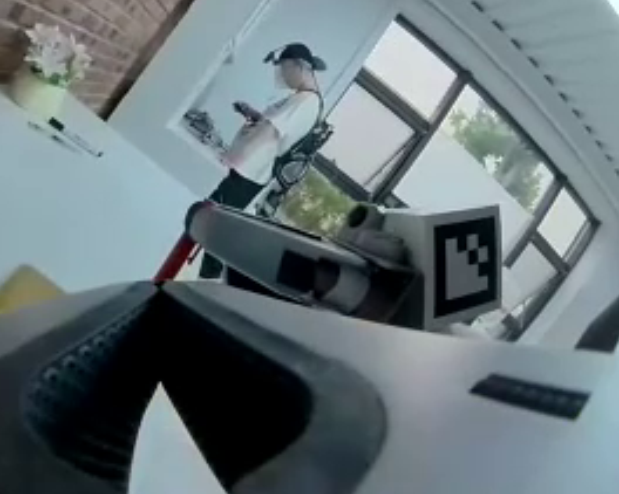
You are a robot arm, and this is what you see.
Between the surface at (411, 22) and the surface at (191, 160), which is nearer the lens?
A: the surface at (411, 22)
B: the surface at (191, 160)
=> B: the surface at (191, 160)
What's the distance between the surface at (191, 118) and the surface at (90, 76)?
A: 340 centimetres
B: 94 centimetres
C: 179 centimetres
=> B: 94 centimetres
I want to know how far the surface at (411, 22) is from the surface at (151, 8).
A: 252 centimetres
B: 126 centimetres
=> A: 252 centimetres
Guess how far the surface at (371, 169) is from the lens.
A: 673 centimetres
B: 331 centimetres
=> B: 331 centimetres
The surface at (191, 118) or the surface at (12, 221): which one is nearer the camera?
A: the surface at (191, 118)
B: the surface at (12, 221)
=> B: the surface at (12, 221)
